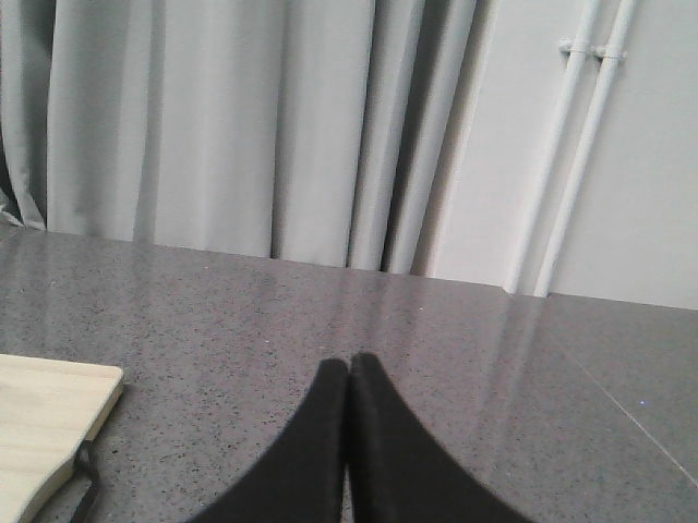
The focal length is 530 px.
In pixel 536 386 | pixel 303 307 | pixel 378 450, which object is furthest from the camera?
pixel 303 307

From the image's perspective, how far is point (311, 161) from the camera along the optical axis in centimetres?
73.9

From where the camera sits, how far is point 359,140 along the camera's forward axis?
2.383 feet

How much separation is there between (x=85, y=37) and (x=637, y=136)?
737 mm

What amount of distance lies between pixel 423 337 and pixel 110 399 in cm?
33.6

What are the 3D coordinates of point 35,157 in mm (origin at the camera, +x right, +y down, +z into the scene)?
(-400, -117, 678)

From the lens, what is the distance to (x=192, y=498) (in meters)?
0.325

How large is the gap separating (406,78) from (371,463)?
692mm

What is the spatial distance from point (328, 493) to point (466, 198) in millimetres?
734

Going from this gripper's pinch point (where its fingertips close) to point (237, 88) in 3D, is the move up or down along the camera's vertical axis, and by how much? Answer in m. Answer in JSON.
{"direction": "up", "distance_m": 0.237}

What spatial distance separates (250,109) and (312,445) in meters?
0.661

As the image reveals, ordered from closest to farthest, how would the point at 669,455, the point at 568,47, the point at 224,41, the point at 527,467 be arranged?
1. the point at 527,467
2. the point at 669,455
3. the point at 224,41
4. the point at 568,47

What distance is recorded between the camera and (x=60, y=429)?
0.335 metres

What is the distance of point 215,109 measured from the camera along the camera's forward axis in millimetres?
687

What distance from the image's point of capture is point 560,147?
74.7 centimetres

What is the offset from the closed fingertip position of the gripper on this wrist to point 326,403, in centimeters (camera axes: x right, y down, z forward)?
(-0.5, -0.5, -2.5)

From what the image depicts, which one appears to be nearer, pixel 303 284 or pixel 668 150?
pixel 303 284

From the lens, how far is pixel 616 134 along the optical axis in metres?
0.757

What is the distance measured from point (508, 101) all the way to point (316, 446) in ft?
2.368

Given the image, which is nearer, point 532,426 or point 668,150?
point 532,426

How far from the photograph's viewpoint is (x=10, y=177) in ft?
2.221

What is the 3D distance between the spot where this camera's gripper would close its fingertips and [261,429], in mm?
306

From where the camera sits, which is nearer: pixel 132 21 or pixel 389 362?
pixel 389 362

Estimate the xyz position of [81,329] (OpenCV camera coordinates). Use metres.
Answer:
(-0.246, 0.072, 0.487)

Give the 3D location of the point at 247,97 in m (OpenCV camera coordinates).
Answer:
(-0.137, -0.196, 0.688)

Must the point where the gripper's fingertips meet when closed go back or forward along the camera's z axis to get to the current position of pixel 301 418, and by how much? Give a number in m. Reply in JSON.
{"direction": "back", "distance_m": 0.029}

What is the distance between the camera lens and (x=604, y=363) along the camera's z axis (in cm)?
62.0
